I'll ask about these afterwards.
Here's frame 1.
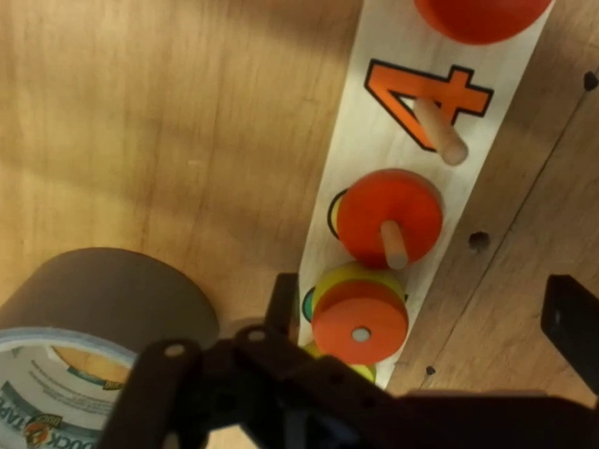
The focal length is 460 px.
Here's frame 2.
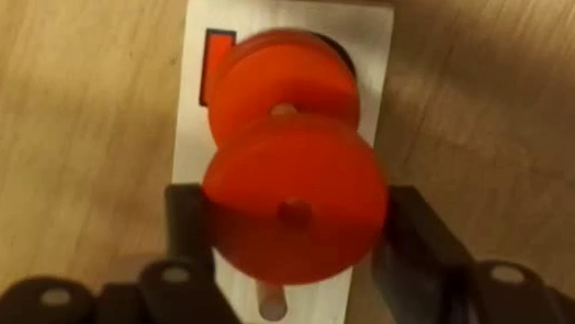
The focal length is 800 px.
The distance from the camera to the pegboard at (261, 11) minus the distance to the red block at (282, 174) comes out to 2in.
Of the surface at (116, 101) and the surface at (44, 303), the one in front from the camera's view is the surface at (44, 303).
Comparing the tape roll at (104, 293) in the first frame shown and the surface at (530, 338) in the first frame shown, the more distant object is the surface at (530, 338) in the first frame shown.
